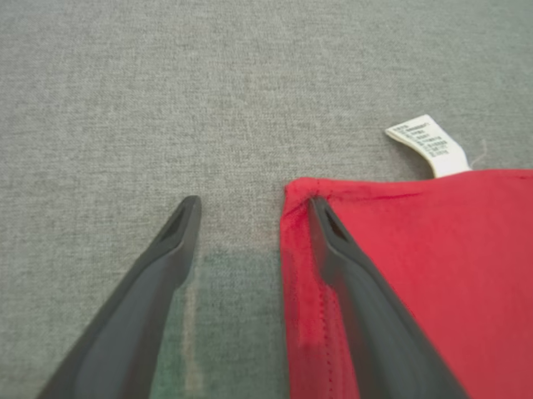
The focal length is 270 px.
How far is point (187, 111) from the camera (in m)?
0.12
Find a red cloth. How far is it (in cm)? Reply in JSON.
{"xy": [479, 240], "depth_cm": 10.3}
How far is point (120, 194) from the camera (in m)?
0.10
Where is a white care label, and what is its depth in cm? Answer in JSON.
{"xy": [417, 133], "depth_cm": 11.8}
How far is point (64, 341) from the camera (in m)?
0.09
